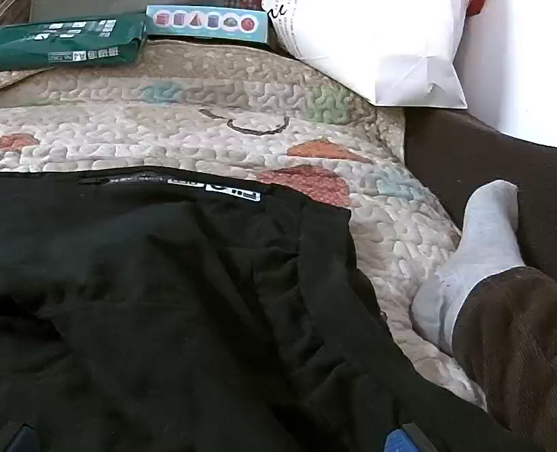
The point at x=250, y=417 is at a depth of 15.8 cm.
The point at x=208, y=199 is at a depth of 33.8 cm.
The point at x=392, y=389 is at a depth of 19.3 cm.
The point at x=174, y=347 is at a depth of 18.0 cm.
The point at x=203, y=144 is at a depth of 45.0 cm.
